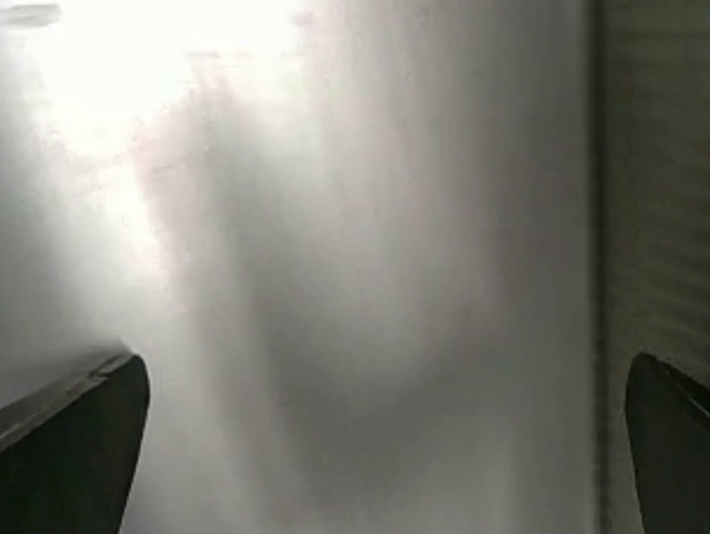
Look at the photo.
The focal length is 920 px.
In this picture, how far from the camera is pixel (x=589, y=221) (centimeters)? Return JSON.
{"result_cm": 18.1}
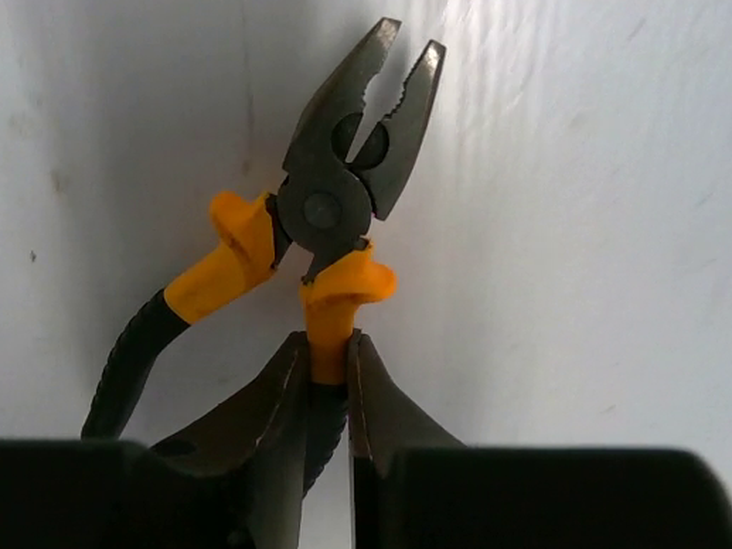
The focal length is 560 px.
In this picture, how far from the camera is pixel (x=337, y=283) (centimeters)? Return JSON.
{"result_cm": 12.3}
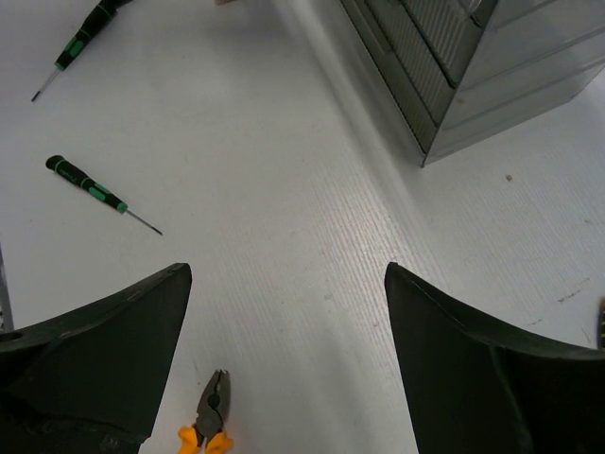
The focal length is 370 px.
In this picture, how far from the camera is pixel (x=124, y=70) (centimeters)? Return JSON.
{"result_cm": 41.3}
